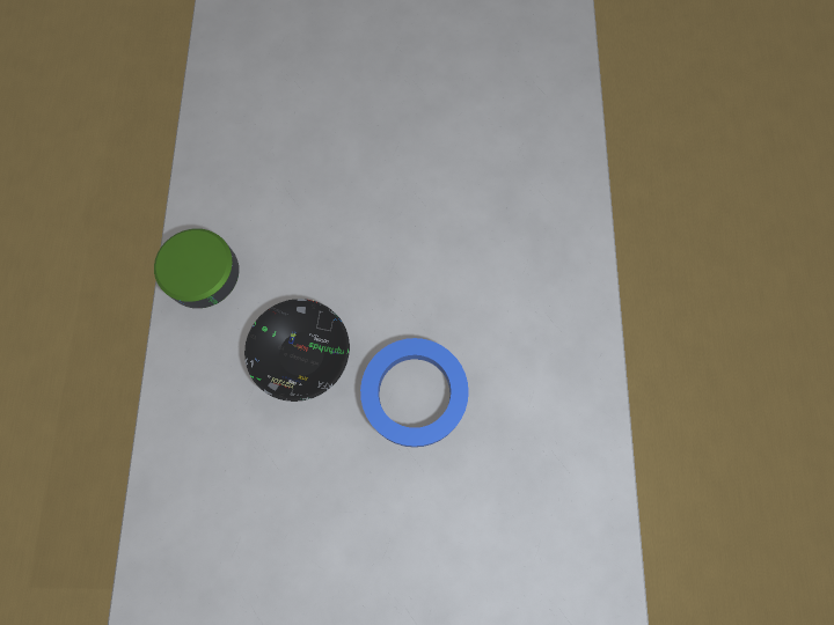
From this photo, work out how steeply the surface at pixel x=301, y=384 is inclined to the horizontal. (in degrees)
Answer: 35
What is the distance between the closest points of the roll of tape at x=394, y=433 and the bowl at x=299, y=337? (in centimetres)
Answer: 2.0
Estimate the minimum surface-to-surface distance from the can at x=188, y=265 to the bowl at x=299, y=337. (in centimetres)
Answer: 5.3
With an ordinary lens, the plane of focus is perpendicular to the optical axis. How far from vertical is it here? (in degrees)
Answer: 74
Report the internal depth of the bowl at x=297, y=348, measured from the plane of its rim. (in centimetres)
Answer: 2.5
